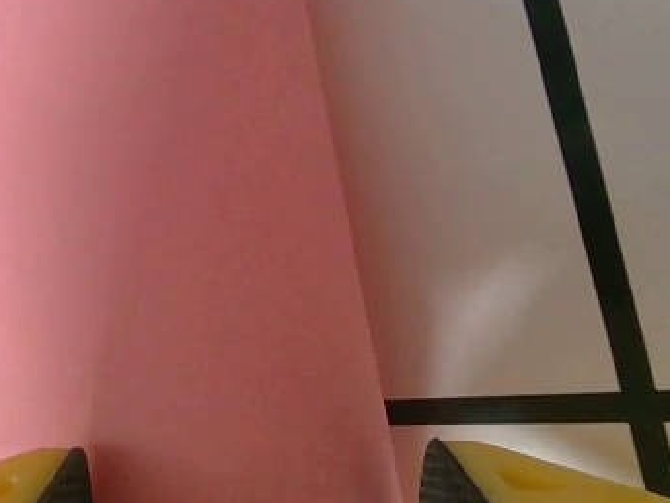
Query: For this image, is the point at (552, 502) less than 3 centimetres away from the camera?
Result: No.
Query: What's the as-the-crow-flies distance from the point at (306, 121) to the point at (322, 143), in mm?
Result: 4 millimetres.
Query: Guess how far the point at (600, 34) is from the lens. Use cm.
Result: 8.9 centimetres.
